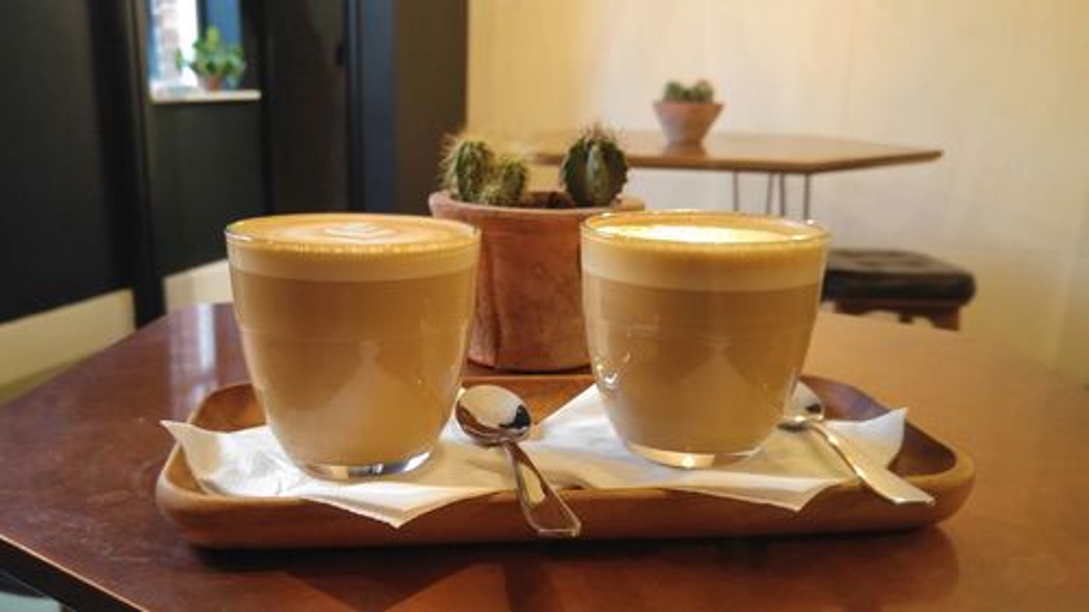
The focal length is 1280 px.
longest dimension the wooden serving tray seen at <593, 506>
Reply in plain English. Somewhere around 26.9 cm.
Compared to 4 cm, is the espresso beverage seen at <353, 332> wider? Yes
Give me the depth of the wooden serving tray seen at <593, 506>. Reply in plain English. Estimated at 42.3 cm.
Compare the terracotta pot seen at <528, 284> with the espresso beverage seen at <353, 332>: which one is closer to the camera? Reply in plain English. the espresso beverage
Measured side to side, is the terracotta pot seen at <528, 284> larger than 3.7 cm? Yes
